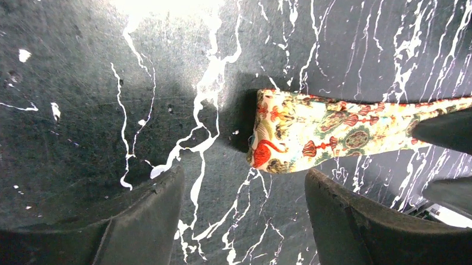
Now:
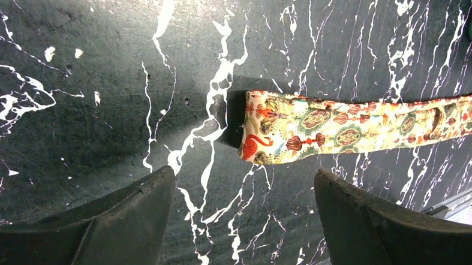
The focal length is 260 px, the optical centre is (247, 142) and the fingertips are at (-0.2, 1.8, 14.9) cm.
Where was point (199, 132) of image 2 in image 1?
[186, 142]
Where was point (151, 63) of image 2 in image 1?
[123, 65]
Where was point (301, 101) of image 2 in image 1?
[315, 101]
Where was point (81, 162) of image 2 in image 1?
[42, 188]
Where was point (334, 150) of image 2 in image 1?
[342, 153]
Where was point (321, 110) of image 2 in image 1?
[338, 112]
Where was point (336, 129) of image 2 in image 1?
[346, 131]
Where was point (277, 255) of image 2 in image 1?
[275, 262]
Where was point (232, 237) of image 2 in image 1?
[227, 250]
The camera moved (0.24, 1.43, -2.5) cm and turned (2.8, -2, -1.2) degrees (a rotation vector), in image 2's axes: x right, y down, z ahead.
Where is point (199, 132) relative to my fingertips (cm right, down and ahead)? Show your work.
Same point in image 1: (186, 142)
Lens distortion: small
Corrected for the turn = (186, 142) rotated by (-2.8, 2, 1.2) degrees = (195, 153)
Parallax in y = 153 - 132 = 21 px
Pixels from centre = 153 - 142 = 11 px
Depth = (focal length * move down - pixels from centre * move ahead) / parallax = (260 * 1.43 - 11 * (-2.5)) / 21 = (371.8 - (-27.5)) / 21 = 399.3 / 21 = 19.0 cm
Right of the camera = (x - centre x) * depth / focal length = (199 - 247) * 19.0 / 260 = -3.5 cm
Down from the camera = (y - centre y) * depth / focal length = (132 - 142) * 19.0 / 260 = -0.7 cm
From the fingertips = (right, down, depth) - fingertips = (-3.5, -0.7, 19.0) - (-0.2, 1.8, 14.9) = (-3.3, -2.5, 4.1) cm
If I closed now, would that point be between the fingertips? no
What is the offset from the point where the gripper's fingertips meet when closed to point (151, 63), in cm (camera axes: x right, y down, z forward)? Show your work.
Same point in image 1: (123, 65)
Lens distortion: small
Corrected for the turn = (123, 65) rotated by (-2.8, 2, 1.2) degrees = (137, 77)
Parallax in x = 137 - 151 = -14 px
Pixels from centre = 137 - 247 = -110 px
Depth = (focal length * move right - pixels from centre * move ahead) / parallax = (260 * 0.24 - (-110) * (-2.5)) / (-14) = (62.4 - 275) / (-14) = -212.6 / (-14) = 15.2 cm
Right of the camera = (x - centre x) * depth / focal length = (151 - 247) * 15.2 / 260 = -5.6 cm
Down from the camera = (y - centre y) * depth / focal length = (63 - 142) * 15.2 / 260 = -4.6 cm
From the fingertips = (right, down, depth) - fingertips = (-5.6, -4.6, 15.2) - (-0.2, 1.8, 14.9) = (-5.4, -6.4, 0.3) cm
If I closed now, would that point be between the fingertips? no
